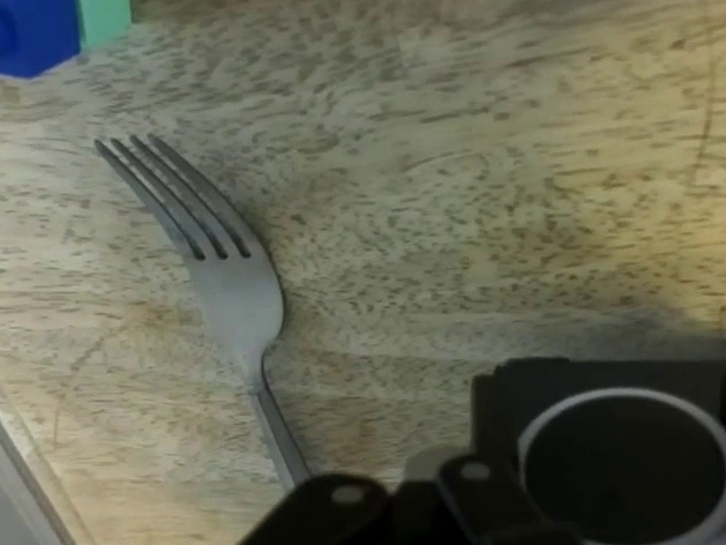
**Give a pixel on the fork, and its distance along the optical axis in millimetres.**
238,300, 250 millimetres

